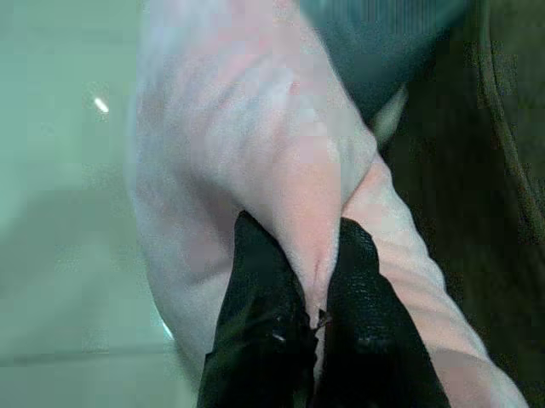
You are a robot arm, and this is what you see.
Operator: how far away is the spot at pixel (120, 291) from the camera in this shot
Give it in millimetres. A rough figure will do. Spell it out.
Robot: Four hundred seventy-eight millimetres
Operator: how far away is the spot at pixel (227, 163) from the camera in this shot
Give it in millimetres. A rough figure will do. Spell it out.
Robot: Ninety-two millimetres
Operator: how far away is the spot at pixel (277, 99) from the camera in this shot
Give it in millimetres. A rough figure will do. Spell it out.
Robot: Ninety-five millimetres
